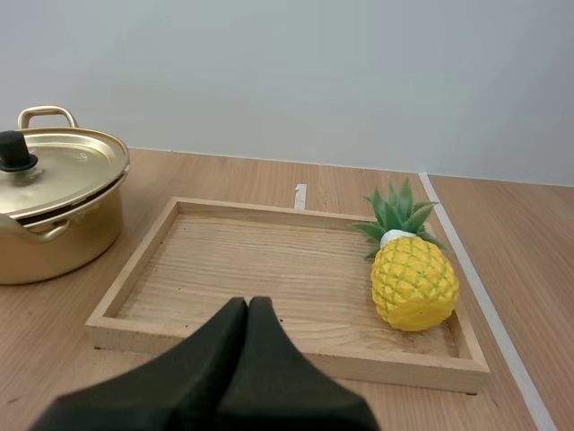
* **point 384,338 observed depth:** 24.7 centimetres
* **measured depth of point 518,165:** 46.0 centimetres
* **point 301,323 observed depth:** 25.4 centimetres
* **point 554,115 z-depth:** 42.1 centimetres
